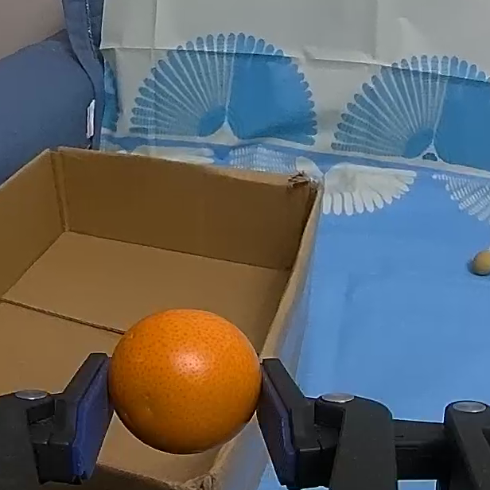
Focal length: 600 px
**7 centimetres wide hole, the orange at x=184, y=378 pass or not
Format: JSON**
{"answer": true}

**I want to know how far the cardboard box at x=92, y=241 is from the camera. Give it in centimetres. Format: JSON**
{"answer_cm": 63.6}

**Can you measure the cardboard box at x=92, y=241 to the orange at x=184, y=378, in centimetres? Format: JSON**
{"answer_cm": 52.3}

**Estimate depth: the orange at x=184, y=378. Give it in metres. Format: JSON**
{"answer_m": 0.122}

